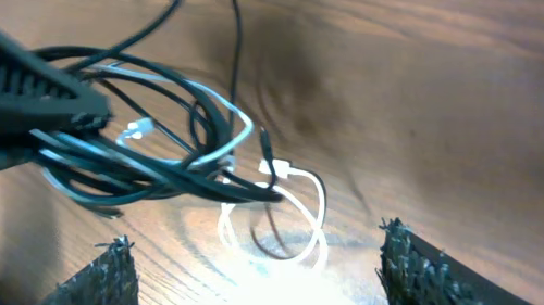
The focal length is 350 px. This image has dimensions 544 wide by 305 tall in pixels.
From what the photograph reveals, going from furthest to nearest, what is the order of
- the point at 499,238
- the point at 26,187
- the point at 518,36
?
the point at 26,187 > the point at 518,36 > the point at 499,238

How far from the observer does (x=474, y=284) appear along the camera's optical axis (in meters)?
0.07

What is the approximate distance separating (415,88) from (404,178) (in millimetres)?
78

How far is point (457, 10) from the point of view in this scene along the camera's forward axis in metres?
0.31

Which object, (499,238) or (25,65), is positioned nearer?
(25,65)

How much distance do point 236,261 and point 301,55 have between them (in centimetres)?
20.1

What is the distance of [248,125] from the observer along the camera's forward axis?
0.33 metres

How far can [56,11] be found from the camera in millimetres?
487

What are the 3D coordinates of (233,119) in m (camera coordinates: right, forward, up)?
(-0.038, 0.345, 0.032)

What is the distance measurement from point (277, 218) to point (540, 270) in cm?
18.3

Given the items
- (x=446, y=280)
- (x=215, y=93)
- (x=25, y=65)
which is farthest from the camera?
(x=215, y=93)

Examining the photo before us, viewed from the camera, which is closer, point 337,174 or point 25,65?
point 25,65

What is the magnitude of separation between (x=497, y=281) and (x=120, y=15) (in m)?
0.48

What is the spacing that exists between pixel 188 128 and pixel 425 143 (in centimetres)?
21.9

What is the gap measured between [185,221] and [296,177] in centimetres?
11.4

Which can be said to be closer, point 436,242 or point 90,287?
point 90,287

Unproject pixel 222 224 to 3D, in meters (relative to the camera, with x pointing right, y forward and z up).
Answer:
(-0.045, 0.321, -0.065)

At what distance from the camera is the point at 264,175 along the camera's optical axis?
1.055 feet

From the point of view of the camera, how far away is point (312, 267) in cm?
28.8

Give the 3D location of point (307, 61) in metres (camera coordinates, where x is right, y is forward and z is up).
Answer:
(0.034, 0.342, 0.088)

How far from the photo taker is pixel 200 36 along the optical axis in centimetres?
39.1

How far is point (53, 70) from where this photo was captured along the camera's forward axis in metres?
0.14

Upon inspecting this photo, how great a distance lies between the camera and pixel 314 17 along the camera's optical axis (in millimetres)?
353
